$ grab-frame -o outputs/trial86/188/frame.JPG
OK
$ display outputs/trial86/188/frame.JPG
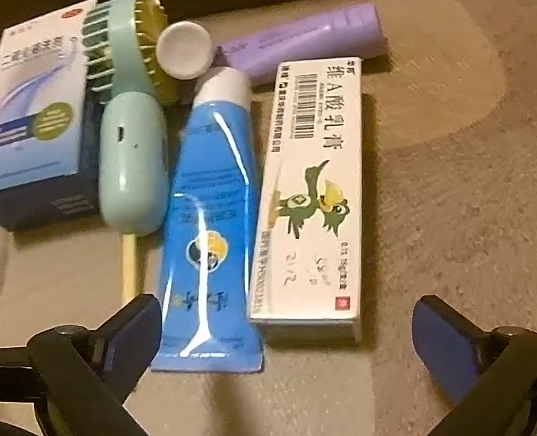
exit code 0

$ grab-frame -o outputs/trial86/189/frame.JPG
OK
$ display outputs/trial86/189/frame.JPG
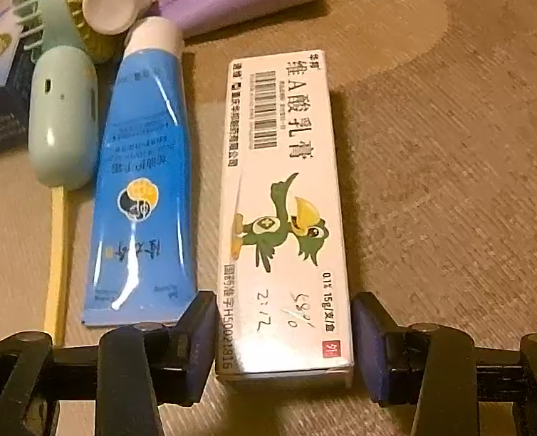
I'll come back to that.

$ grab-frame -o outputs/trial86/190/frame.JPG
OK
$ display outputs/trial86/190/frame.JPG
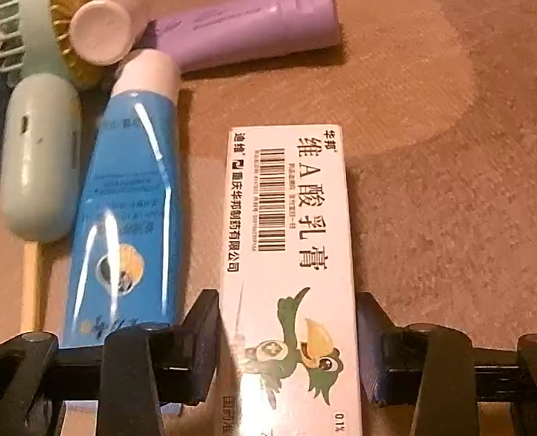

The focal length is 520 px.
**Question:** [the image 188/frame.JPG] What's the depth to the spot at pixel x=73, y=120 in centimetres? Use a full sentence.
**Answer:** The range from the camera to the spot at pixel x=73, y=120 is 23.3cm.

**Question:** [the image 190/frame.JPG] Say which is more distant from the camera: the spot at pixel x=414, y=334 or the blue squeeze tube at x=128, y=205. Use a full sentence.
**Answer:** Seen from the camera, of the spot at pixel x=414, y=334 and the blue squeeze tube at x=128, y=205 the further one is the blue squeeze tube at x=128, y=205.

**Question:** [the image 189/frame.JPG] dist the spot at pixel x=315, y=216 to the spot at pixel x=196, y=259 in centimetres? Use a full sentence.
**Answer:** Measured in 3D, the distance from the spot at pixel x=315, y=216 to the spot at pixel x=196, y=259 is 6.6cm.

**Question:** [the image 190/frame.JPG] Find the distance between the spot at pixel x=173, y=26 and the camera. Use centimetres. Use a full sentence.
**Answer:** From the lens, the spot at pixel x=173, y=26 is about 23.1cm away.

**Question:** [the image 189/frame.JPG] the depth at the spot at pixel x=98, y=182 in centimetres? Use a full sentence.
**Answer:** From the lens, the spot at pixel x=98, y=182 is about 21.6cm away.

